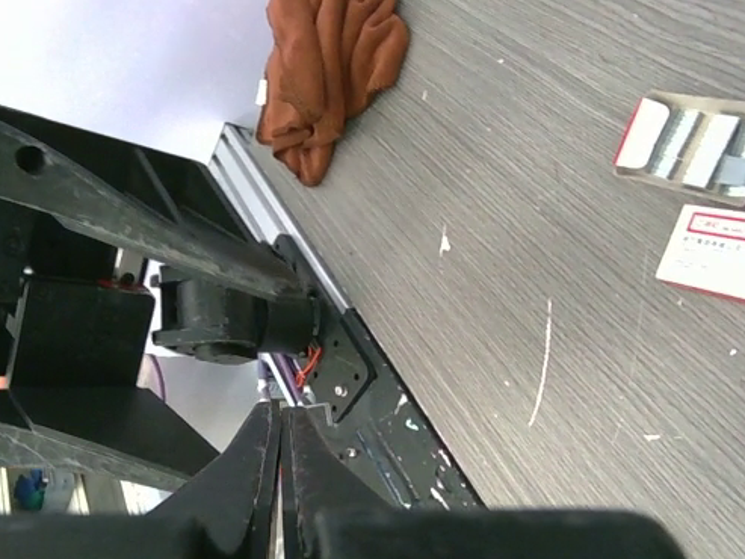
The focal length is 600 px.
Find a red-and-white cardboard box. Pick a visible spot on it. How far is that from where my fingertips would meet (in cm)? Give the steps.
Where the fingertips would meet: pixel (280, 413), depth ≈ 14.9 cm
Red-and-white cardboard box: pixel (723, 253), depth ≈ 27.2 cm
Ahead = object depth - fingertip depth = 27.2 - 14.9 = 12.3 cm
Right of the fingertips ≈ 20.3 cm
Down from the fingertips ≈ -5.9 cm
Total distance = √(ahead² + right² + down²) = √(12.3² + 20.3² + (-5.9)²) = 24.5 cm
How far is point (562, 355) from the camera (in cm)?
35.5
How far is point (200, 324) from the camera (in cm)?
45.5
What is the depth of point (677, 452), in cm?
30.0
